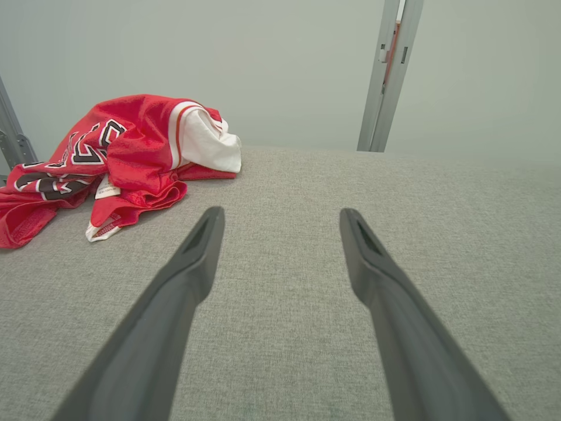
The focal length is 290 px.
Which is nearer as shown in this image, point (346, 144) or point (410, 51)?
point (410, 51)

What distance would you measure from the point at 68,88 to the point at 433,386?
96.2 centimetres

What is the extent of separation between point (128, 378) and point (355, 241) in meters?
0.066

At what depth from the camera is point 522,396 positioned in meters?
0.173

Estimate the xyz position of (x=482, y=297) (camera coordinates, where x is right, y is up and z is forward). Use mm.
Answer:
(159, -69, 225)

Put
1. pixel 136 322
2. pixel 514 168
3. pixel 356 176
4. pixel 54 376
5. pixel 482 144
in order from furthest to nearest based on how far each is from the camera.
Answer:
pixel 482 144 > pixel 514 168 > pixel 356 176 > pixel 54 376 > pixel 136 322

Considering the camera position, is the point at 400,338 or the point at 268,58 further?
the point at 268,58

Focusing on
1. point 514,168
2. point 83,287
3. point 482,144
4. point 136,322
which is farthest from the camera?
point 482,144

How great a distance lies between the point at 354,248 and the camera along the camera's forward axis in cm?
8.8

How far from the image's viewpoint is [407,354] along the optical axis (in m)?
0.061

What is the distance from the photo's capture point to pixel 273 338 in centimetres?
19.6

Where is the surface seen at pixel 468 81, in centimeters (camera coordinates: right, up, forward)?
(44.4, 30.5, 65.5)

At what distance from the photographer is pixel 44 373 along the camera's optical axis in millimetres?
173

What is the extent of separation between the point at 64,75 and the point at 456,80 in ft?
3.222

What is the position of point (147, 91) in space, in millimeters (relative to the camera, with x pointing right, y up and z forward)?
(-344, 310, 710)

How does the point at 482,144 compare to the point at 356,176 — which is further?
the point at 482,144

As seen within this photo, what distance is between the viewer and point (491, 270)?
9.70 inches

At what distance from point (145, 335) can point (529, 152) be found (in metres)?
0.990

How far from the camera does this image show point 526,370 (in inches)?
7.27

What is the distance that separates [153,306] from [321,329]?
0.523 feet

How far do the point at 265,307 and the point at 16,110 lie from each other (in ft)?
3.265

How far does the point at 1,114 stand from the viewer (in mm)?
737

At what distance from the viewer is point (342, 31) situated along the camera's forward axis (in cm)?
61.2
